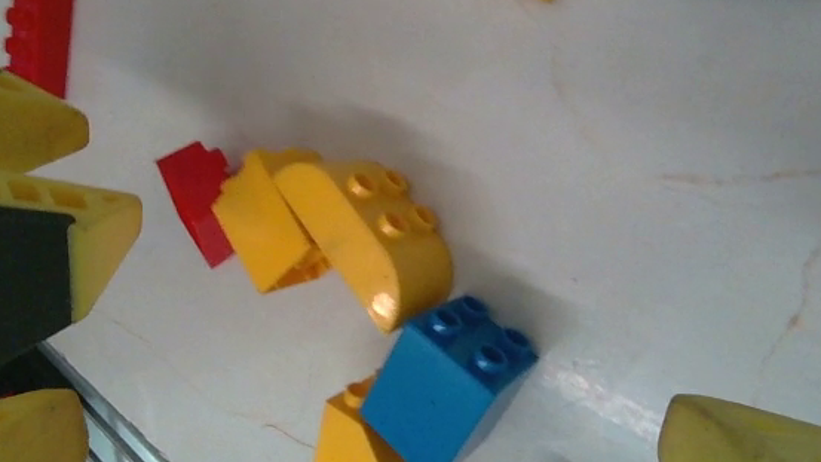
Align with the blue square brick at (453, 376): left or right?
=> Right, that's it.
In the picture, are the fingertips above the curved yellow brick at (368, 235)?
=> No.
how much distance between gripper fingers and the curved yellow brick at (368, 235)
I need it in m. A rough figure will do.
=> My estimate: 0.08 metres.
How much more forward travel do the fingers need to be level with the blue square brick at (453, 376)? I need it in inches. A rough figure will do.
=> 2 inches forward.
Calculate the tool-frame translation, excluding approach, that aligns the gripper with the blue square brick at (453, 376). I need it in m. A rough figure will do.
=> Move 0.02 metres right and 0.04 metres down.
